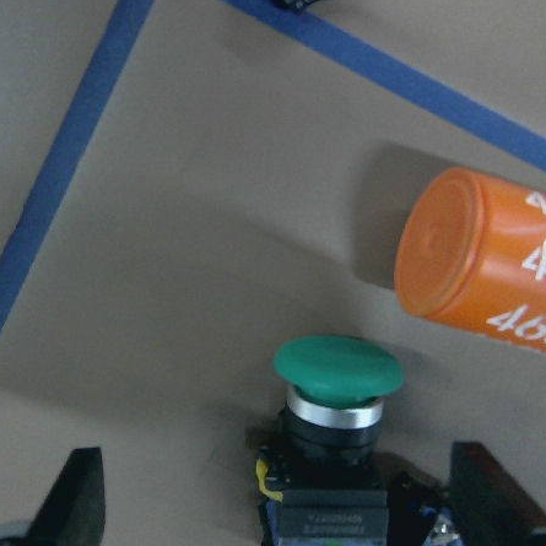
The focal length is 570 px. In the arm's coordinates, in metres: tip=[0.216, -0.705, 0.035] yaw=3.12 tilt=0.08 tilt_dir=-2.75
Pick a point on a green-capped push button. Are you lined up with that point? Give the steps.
Green-capped push button: pixel (338, 373)
Going straight down, the gripper lands at: (257, 414)
Gap right in the picture ≈ 0.018 m
Gap up in the picture ≈ 0.023 m
Picture right, in the arm's axes = (cos(yaw), sin(yaw)) = (cos(3.12), sin(3.12)) = (-1.000, 0.022)
Picture up, in the arm's axes = (-sin(yaw), cos(yaw)) = (-0.022, -1.000)
Move = gap right · picture right + gap up · picture up = 0.018 · (-1.000, 0.022) + 0.023 · (-0.022, -1.000) = (-0.019, -0.023) m
Goal = tip + move = (0.216, -0.705) + (-0.019, -0.023) = (0.197, -0.728) m
Length of the move = √((-0.019)² + (-0.023)²) = 0.030 m
Lined up (within 0.02 m)? 0.030 ≥ 0.02, so no
